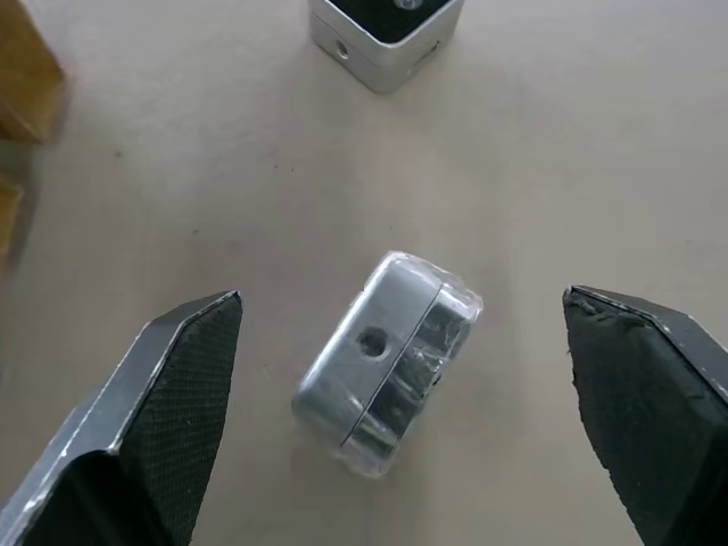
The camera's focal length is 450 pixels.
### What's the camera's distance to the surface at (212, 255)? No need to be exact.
0.14 meters

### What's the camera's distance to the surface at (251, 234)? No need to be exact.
0.14 meters

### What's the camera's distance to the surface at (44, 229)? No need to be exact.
0.13 meters

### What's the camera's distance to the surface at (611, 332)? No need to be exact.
0.08 meters

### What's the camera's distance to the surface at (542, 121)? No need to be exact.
0.16 meters

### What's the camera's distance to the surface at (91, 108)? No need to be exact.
0.15 meters

